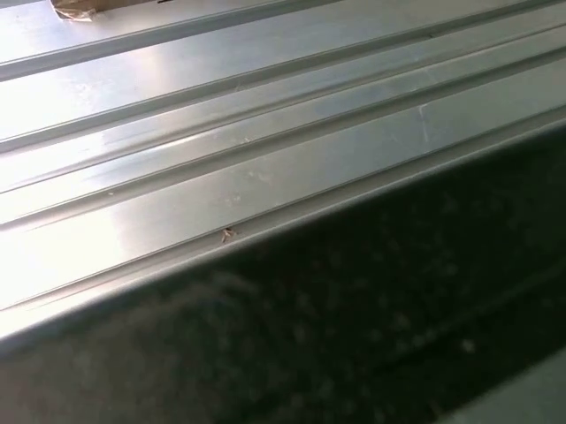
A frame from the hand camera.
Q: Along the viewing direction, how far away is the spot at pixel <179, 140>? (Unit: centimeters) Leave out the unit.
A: 19.5
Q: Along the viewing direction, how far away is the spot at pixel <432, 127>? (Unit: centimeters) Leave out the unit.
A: 22.2
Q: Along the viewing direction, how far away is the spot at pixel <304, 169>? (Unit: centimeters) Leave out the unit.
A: 20.5
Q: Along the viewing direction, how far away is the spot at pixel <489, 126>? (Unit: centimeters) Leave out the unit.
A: 22.9
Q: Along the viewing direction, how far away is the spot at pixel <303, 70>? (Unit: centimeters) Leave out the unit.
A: 21.3
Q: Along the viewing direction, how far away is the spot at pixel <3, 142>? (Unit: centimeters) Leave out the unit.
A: 17.9
